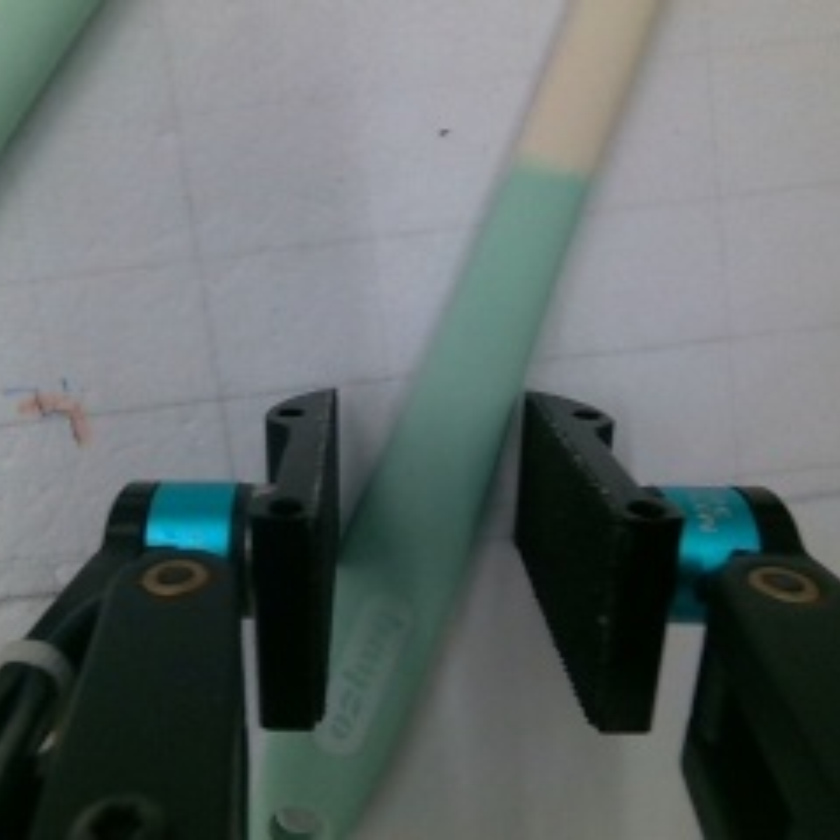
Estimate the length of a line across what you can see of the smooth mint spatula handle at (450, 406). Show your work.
Real size ≈ 1.6 cm
Edges: (405, 389), (509, 429)
Size in the image = √((509 − 405)² + (429 − 389)²) = 111 px
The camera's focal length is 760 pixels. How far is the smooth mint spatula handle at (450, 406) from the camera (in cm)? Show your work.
Depth = focal length × real size / size in the image = 760 × 1.6 / 111 = 11.0 cm
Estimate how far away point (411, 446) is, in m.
0.107
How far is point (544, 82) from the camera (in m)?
0.102
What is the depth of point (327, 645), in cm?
8.2
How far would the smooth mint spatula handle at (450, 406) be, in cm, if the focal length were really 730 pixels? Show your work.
Depth = focal length × real size / size in the image = 730 × 1.6 / 111 = 10.5 cm
